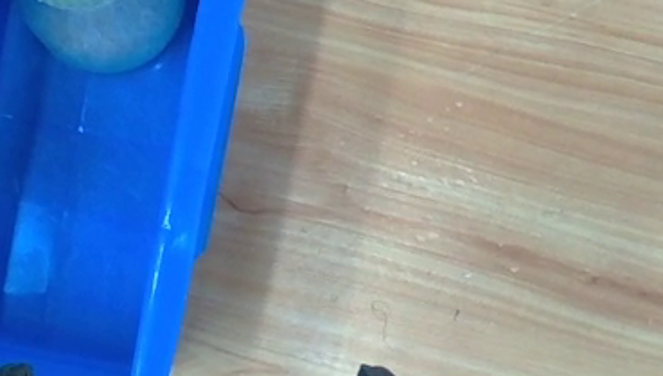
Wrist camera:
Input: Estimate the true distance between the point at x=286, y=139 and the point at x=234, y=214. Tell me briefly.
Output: Roughly 3.7 cm in a straight line.
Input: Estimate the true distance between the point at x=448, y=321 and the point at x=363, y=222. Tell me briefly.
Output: Roughly 5.4 cm in a straight line.
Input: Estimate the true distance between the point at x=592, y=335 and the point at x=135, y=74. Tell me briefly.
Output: Roughly 21.6 cm in a straight line.
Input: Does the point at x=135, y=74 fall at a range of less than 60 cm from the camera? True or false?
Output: True.
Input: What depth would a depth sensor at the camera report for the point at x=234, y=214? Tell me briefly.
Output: Roughly 31.4 cm from the viewpoint.
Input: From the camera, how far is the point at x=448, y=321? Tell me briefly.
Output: Roughly 32.6 cm.
